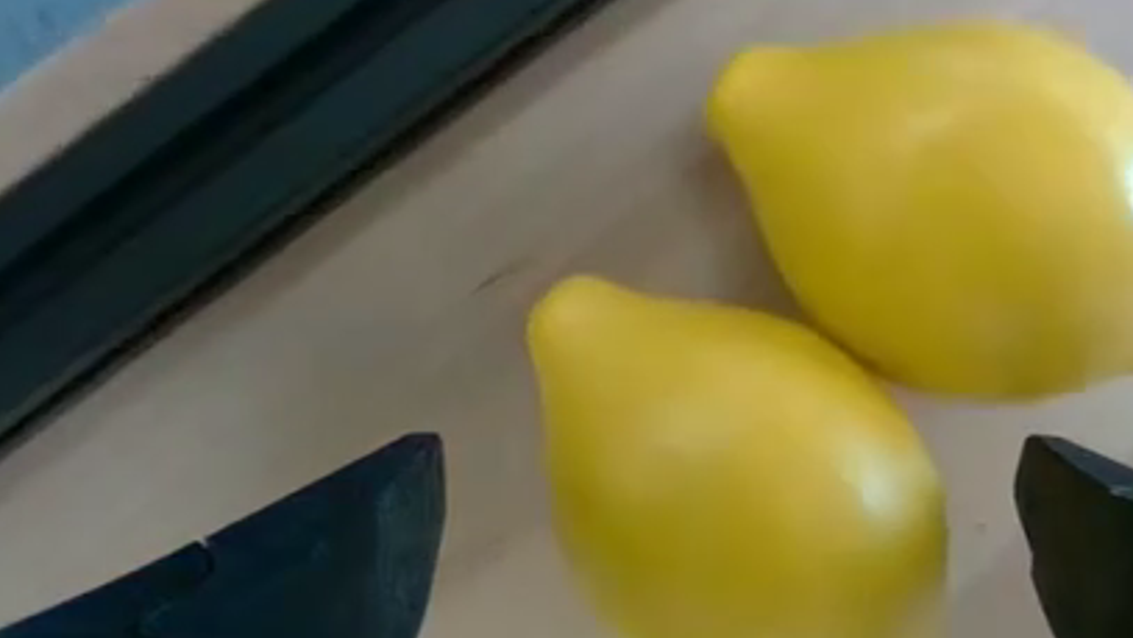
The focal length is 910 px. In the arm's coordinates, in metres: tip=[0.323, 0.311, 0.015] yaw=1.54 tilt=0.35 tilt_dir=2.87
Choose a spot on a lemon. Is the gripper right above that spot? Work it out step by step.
Lemon: at (747, 486)
Where the gripper would land: (731, 481)
Offset right in the picture ≈ 0.000 m
Offset up in the picture ≈ 0.002 m
Picture right, in the arm's axes = (cos(yaw), sin(yaw)) = (cos(1.54), sin(1.54)) = (0.031, 1.000)
Picture up, in the arm's axes = (-sin(yaw), cos(yaw)) = (-1.000, 0.031)
Move = offset right * picture right + offset up * picture up = 0.000 * (0.031, 1.000) + 0.002 * (-1.000, 0.031) = (-0.002, 0.000) m
Goal = tip + move = (0.323, 0.311) + (-0.002, 0.000) = (0.321, 0.311) m
Distance to move = sqrt((-0.002)^2 + 0.000^2) = 0.002 m
Lined up (within 0.02 m)? 0.002 < 0.02, so yes
